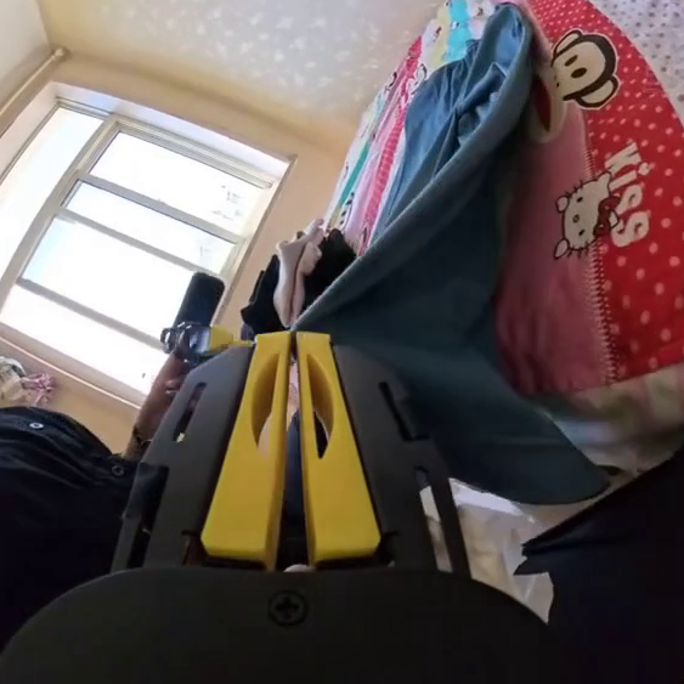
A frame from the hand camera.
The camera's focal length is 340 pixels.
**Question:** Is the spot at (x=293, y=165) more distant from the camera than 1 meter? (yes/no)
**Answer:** Yes.

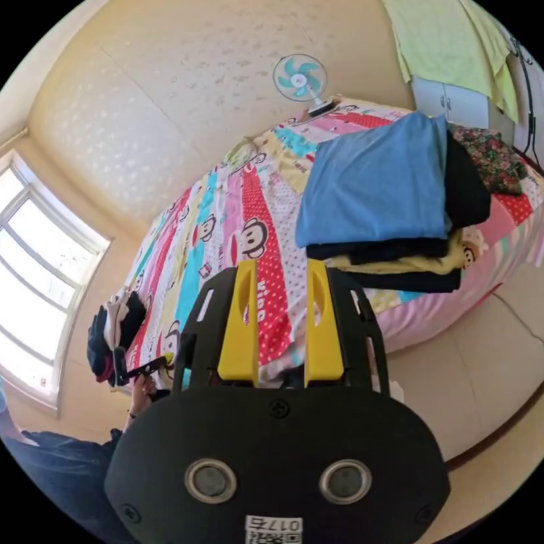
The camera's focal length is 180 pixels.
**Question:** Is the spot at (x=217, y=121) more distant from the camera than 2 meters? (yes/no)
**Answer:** No.

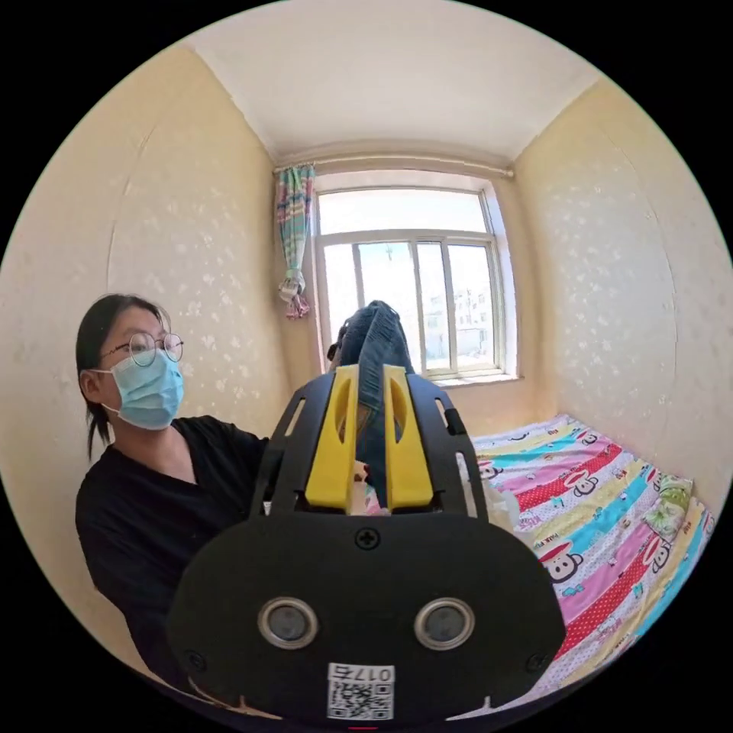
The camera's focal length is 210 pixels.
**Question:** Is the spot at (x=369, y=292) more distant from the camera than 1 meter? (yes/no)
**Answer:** Yes.

